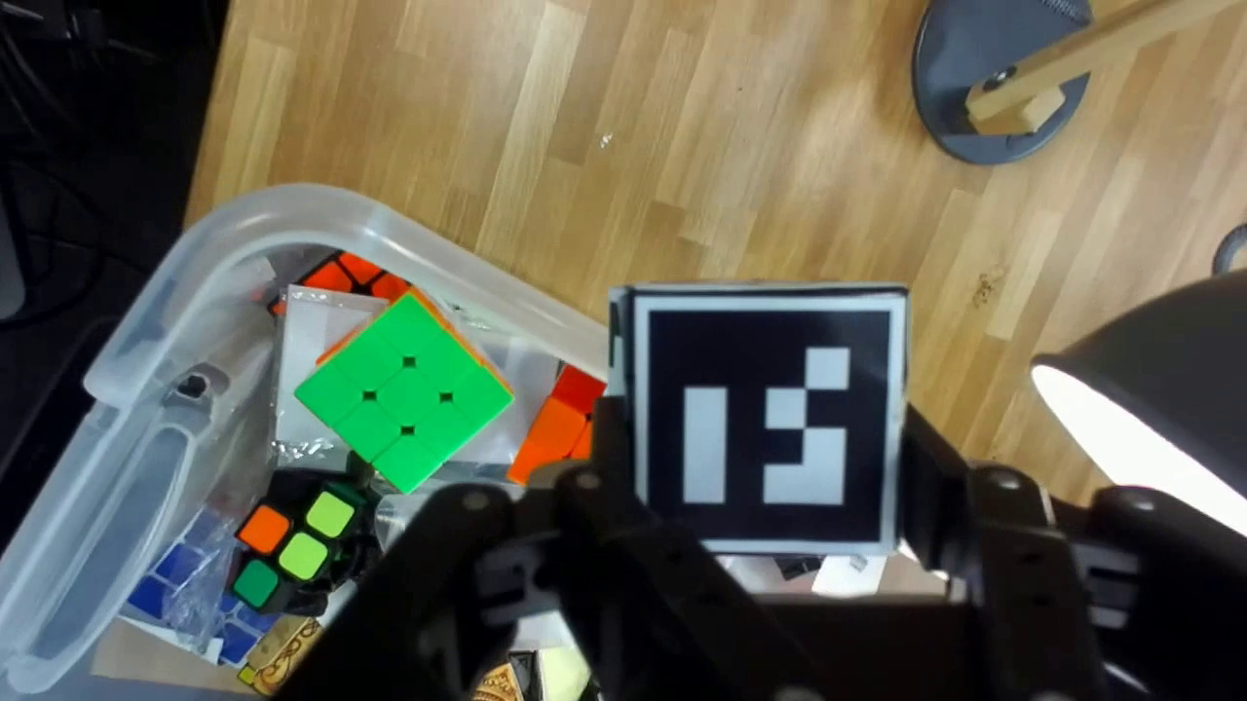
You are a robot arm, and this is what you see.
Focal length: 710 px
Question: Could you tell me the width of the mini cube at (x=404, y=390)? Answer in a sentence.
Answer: To fit around the mini cube at (x=404, y=390), the fingers should spread 2.2 in.

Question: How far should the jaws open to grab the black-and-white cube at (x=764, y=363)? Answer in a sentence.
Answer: Side to side, the width of the black-and-white cube at (x=764, y=363) is about 2.2 in.

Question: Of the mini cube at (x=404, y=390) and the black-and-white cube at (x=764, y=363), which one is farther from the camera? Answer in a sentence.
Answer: From the camera's viewpoint, the farther of the black-and-white cube at (x=764, y=363) and the mini cube at (x=404, y=390) is the mini cube.

